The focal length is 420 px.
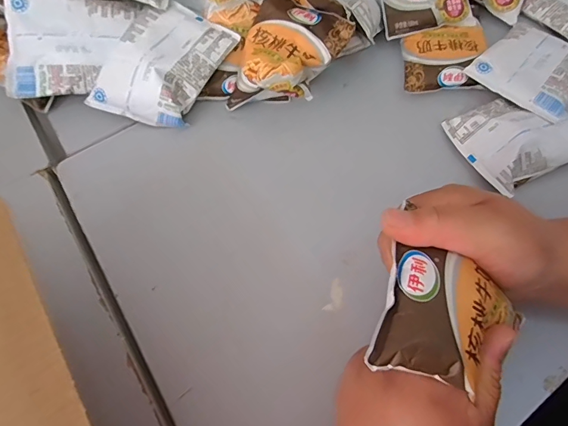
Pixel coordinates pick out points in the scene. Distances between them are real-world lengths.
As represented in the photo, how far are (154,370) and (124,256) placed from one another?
0.096 meters

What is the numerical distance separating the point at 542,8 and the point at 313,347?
0.434m

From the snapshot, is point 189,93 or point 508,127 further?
point 189,93

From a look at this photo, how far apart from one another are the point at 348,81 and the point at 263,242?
191 mm

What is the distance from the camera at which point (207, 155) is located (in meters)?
0.404

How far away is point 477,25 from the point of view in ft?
1.335

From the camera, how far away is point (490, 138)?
34.5cm

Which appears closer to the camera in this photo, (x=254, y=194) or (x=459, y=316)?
(x=459, y=316)

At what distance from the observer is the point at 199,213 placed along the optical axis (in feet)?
1.253

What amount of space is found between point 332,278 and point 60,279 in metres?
0.210

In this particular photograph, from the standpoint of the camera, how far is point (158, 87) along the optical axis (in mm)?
395

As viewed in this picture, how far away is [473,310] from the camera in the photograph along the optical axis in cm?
20.6

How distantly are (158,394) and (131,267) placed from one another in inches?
3.97

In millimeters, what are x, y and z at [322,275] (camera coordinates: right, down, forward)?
(34, 50, 344)

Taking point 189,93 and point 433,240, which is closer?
point 433,240

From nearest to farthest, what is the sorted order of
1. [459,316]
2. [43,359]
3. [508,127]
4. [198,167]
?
[459,316] → [43,359] → [508,127] → [198,167]

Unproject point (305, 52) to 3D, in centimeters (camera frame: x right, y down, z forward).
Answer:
(2.2, -14.9, 37.2)

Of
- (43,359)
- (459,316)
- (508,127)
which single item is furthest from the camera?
(508,127)

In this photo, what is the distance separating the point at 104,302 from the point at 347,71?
0.307 meters

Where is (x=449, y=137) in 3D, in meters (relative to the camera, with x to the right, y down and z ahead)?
(0.159, -0.073, 0.372)

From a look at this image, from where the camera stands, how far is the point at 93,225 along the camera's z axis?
0.387 meters

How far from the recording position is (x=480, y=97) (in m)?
0.376

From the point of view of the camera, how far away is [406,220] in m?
0.225
